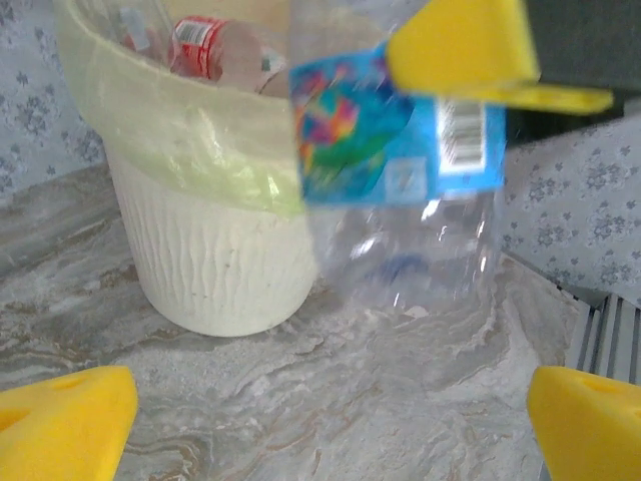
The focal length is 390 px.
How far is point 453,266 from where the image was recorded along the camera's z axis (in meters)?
0.14

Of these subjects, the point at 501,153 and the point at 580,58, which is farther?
the point at 501,153

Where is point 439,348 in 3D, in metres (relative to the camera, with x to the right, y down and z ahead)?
(0.145, 0.137, 0.501)

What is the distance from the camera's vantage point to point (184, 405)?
15.00 inches

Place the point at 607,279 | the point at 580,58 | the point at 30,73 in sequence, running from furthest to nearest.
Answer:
the point at 607,279
the point at 30,73
the point at 580,58

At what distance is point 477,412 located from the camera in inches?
17.74

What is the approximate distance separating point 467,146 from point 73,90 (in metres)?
0.24

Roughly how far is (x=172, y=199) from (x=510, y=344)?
0.47 m

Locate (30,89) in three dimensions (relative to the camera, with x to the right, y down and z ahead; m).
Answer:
(-0.349, -0.179, 0.460)

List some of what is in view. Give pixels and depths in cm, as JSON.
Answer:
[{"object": "worktop", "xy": [331, 391], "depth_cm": 42.6}, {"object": "red bottle", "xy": [203, 45], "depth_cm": 29.5}]

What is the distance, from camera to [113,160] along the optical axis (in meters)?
0.30

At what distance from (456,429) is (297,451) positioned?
179mm

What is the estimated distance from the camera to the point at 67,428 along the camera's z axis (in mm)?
71

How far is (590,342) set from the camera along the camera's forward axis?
0.58 m

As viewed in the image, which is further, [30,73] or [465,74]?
[30,73]

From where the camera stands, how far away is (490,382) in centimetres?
48.4

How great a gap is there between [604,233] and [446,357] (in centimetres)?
36.7

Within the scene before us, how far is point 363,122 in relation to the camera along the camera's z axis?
0.12m
